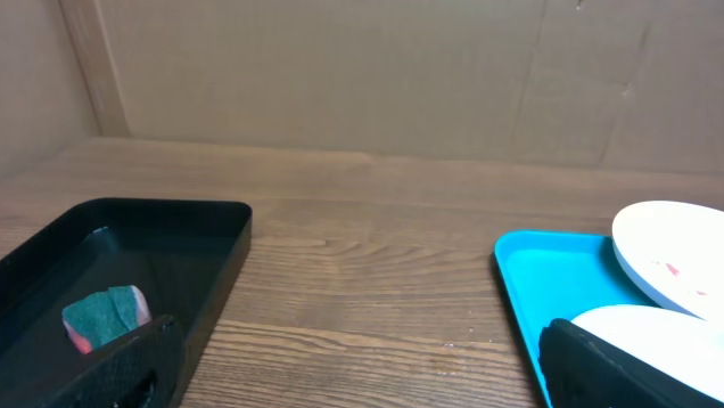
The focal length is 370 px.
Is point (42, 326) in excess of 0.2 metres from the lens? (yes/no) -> Yes.
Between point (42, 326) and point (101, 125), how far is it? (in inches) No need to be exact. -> 20
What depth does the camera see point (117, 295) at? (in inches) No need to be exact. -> 11
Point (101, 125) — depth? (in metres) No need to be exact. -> 0.69
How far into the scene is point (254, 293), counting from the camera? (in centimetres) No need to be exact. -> 34
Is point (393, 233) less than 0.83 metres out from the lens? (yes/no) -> Yes.
